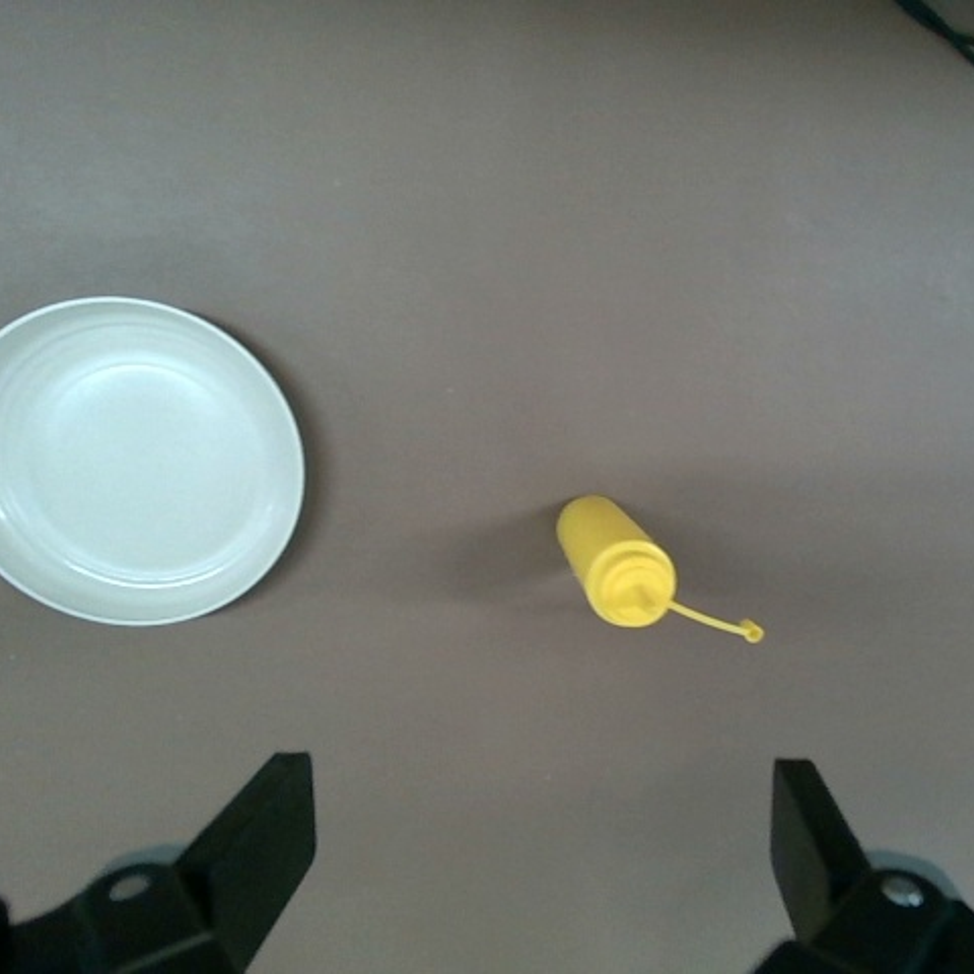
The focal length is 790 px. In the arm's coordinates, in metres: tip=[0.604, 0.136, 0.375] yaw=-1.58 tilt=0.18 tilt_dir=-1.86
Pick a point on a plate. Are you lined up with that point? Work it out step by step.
Plate: at (124, 451)
Spot straight below the gripper: (485, 489)
Offset right in the picture ≈ -0.220 m
Offset up in the picture ≈ 0.034 m
Picture right, in the arm's axes = (cos(yaw), sin(yaw)) = (cos(-1.58), sin(-1.58)) = (-0.009, -1.000)
Picture up, in the arm's axes = (-sin(yaw), cos(yaw)) = (1.000, -0.009)
Move = offset right · picture right + offset up · picture up = -0.220 · (-0.009, -1.000) + 0.034 · (1.000, -0.009) = (0.036, 0.220) m
Target = tip + move = (0.604, 0.136) + (0.036, 0.220) = (0.640, 0.356) m
Length of the move = √(0.036² + 0.220²) = 0.223 m
Lined up (within 0.02 m)? 0.223 ≥ 0.02, so no
